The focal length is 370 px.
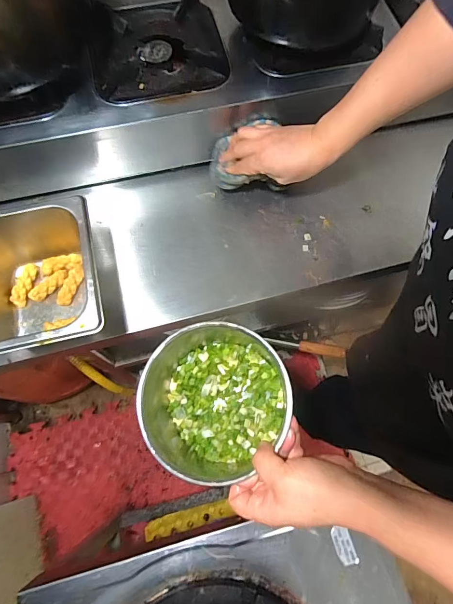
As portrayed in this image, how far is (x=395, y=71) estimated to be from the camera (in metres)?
0.371

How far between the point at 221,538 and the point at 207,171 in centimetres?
54.6

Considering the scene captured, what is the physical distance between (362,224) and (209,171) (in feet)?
0.807

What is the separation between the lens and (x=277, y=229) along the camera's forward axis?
1.812ft

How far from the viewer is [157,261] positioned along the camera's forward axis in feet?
1.736

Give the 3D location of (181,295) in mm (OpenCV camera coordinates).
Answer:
(-63, -10, 514)

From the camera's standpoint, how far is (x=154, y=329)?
498 millimetres

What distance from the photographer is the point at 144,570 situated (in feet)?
1.703

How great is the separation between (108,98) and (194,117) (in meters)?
0.117

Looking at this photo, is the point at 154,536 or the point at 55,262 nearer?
the point at 55,262

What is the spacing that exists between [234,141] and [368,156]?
0.234 metres

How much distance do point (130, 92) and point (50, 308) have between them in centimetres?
30.8

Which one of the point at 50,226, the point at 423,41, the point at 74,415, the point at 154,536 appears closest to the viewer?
the point at 423,41

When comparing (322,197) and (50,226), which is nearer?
(50,226)

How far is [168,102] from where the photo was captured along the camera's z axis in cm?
48.2

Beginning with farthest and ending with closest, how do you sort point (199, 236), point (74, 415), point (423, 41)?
point (74, 415)
point (199, 236)
point (423, 41)

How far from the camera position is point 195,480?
351 mm

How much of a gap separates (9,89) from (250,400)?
1.499 ft

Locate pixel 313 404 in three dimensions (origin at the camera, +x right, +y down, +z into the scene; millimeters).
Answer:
(253, 298, 1098)

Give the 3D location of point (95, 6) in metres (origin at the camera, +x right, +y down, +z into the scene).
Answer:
(-0.185, -0.415, 0.505)

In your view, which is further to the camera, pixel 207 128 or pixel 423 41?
pixel 207 128

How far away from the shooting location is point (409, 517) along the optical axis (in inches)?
11.43

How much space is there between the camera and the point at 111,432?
1124mm
